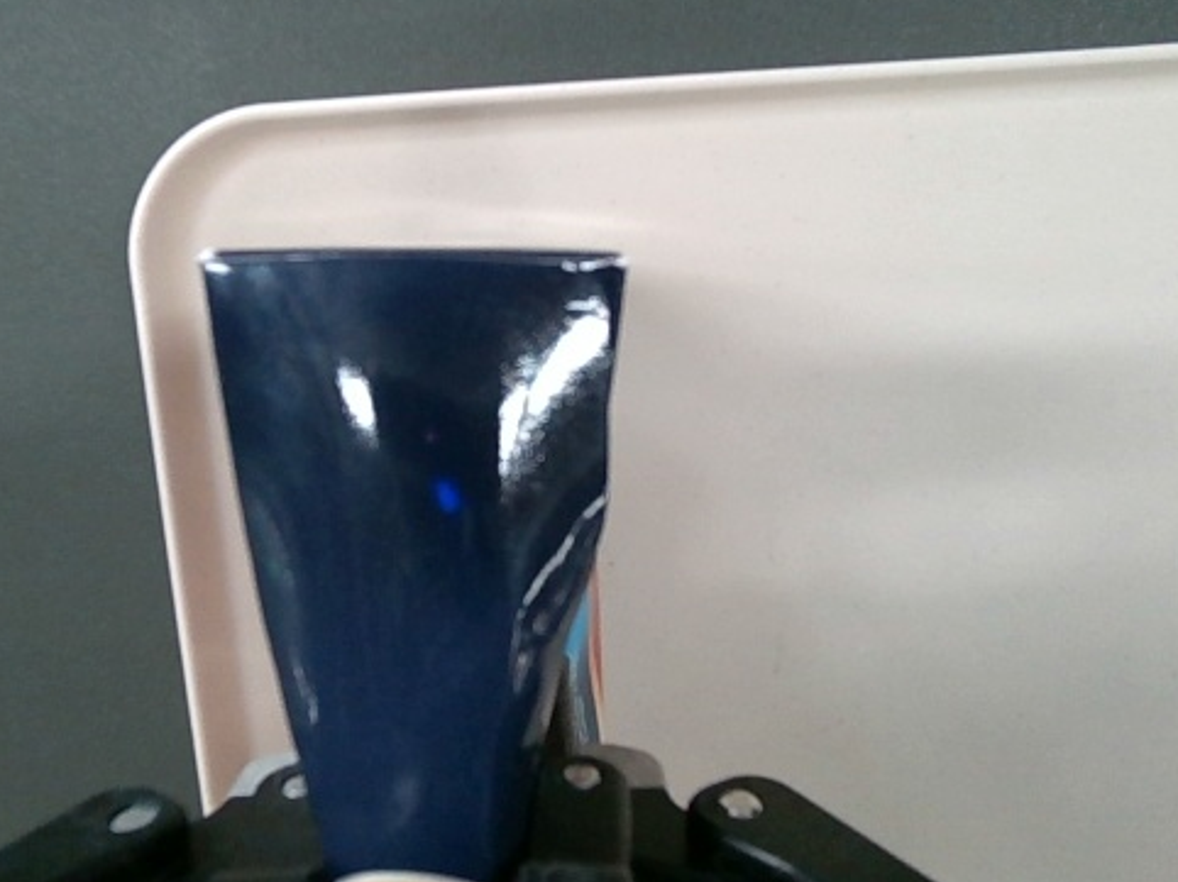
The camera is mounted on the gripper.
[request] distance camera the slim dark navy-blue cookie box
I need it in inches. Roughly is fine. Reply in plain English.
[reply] The slim dark navy-blue cookie box sits 4 in from the camera.
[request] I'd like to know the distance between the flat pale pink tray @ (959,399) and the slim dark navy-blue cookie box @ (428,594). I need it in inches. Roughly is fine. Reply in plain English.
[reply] The distance separating the flat pale pink tray and the slim dark navy-blue cookie box is roughly 7 in.
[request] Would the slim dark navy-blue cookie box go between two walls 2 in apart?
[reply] yep
